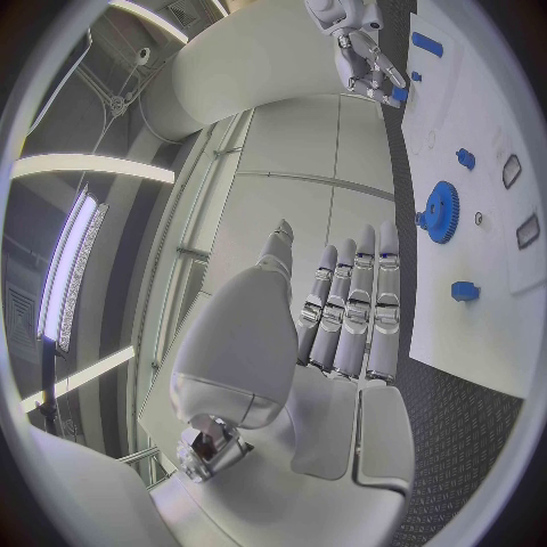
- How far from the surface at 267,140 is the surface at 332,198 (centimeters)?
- About 80.3 cm, straight-line.
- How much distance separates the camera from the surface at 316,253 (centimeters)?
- The surface at 316,253 sits about 99.5 cm away.
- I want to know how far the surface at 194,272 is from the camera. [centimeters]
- Maybe 176.4 cm.
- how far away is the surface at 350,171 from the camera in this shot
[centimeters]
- It's about 100.0 cm away.
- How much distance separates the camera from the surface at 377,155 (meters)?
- About 0.949 m from the camera.
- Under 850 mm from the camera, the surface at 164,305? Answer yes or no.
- No
